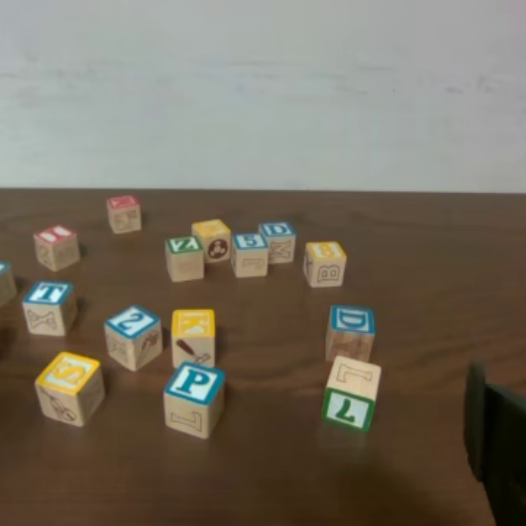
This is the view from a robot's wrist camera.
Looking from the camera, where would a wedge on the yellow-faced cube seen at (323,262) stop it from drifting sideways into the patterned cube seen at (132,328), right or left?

left

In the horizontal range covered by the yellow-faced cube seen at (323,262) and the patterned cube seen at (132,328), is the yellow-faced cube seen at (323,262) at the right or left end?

right

